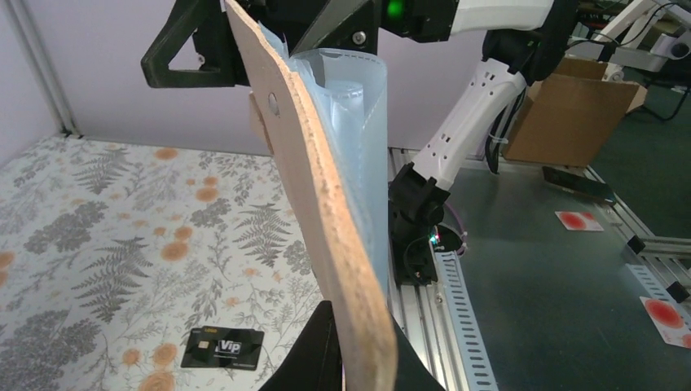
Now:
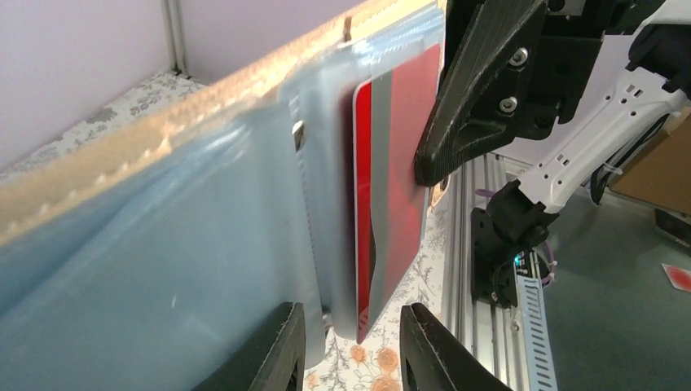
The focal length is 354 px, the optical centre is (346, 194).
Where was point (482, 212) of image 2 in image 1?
[392, 203]
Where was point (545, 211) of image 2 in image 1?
[436, 185]
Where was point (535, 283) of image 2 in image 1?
[452, 256]
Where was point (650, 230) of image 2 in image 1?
[541, 185]
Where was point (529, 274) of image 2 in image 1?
[446, 250]
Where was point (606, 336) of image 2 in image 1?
[519, 286]
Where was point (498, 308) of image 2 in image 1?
[421, 287]
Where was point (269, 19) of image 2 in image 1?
hidden
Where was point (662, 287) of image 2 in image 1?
[558, 232]
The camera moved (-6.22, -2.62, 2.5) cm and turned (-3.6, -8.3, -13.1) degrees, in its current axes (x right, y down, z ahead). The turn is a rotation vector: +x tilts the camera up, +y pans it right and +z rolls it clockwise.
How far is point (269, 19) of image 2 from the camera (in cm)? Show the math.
In image 1: hidden, so can't triangulate
Estimated depth ≈ 74.0 cm
